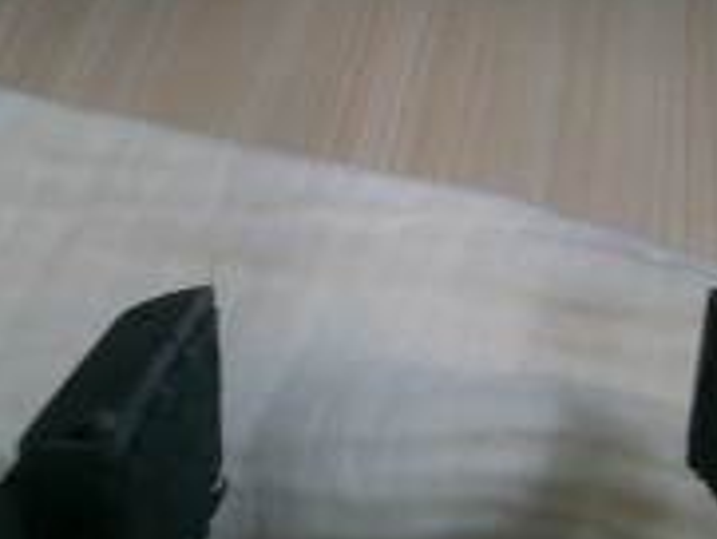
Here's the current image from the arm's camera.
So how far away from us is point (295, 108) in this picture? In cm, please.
18 cm
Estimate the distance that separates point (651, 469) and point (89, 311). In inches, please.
4 in
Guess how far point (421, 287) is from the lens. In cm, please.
15 cm
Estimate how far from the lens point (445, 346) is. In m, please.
0.15 m
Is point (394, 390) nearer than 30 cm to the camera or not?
yes
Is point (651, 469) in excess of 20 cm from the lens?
no
